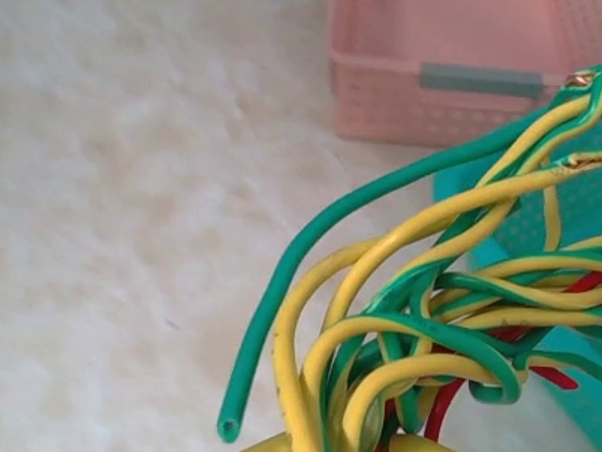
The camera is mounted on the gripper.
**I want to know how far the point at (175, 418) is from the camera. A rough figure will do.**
approximately 13 inches

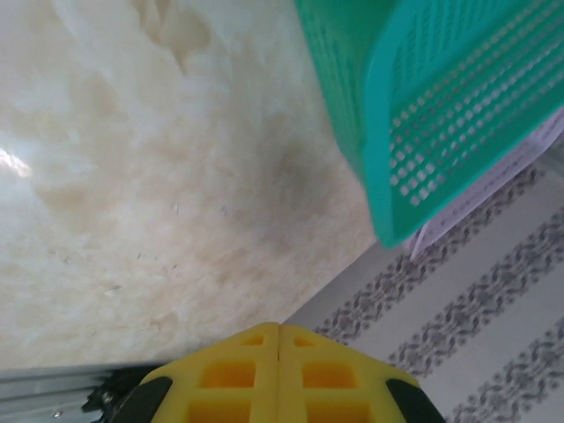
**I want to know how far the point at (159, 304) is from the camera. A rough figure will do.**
approximately 14 inches

